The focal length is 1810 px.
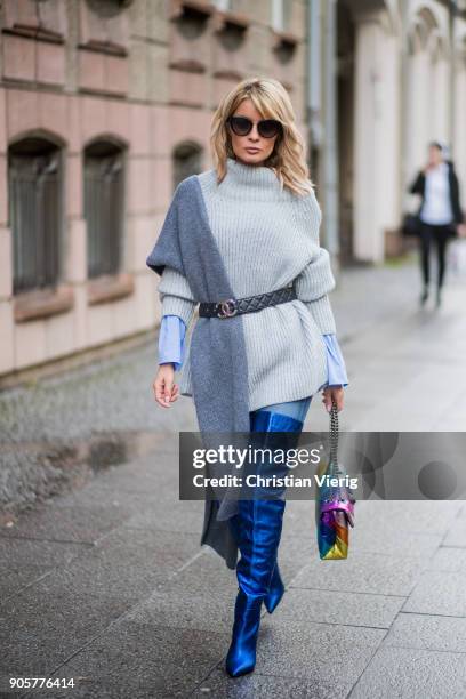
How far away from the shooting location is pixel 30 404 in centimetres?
1154

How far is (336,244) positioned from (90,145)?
7.86 m

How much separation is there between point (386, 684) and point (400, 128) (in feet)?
85.3

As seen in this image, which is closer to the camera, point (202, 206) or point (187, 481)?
point (202, 206)

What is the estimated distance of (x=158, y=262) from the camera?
18.4 feet

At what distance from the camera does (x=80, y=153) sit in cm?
1365

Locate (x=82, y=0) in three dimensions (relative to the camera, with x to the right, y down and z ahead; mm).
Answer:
(-1131, -2628, 13600)

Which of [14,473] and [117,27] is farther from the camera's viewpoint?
[117,27]

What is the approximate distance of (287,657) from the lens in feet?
18.5

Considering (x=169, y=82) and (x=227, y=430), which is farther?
(x=169, y=82)

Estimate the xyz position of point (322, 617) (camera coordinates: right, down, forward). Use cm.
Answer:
(31, 92, 619)

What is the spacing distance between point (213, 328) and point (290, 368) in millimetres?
268

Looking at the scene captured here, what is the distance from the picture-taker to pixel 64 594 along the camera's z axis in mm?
6501

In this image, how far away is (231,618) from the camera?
20.2ft

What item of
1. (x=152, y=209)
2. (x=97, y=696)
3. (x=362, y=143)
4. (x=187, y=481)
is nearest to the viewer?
(x=97, y=696)

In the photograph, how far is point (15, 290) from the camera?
12.8 metres

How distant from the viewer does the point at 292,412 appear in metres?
5.56

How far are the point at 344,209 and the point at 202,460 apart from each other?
2295cm

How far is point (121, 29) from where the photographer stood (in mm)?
14471

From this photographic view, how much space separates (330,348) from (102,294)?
8752mm

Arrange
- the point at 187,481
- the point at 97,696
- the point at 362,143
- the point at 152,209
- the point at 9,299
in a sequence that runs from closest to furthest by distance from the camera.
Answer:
1. the point at 97,696
2. the point at 187,481
3. the point at 9,299
4. the point at 152,209
5. the point at 362,143

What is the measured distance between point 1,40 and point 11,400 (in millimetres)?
2372

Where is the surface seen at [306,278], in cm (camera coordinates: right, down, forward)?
(23, -22, 560)
